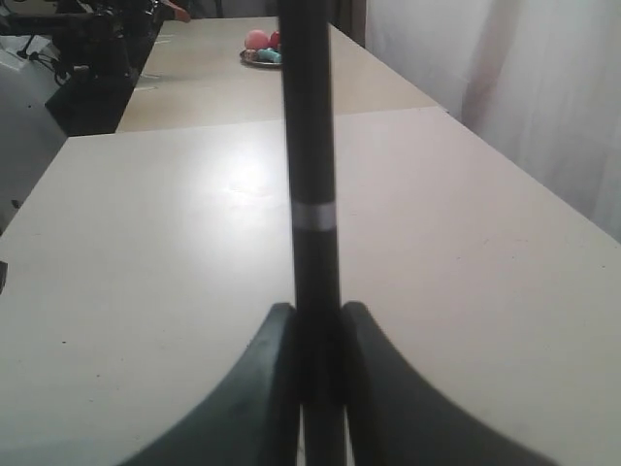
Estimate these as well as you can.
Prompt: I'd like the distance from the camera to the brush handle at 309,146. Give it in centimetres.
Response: Approximately 9.8 cm.

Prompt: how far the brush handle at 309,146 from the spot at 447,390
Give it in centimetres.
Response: Approximately 37.0 cm.

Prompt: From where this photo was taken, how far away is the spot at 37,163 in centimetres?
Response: Approximately 142.7 cm.

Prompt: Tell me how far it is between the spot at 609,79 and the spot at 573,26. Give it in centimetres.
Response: Approximately 11.7 cm.

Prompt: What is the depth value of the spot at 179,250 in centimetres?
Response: Approximately 59.5 cm.

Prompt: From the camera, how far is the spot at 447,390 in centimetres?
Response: Approximately 40.8 cm.

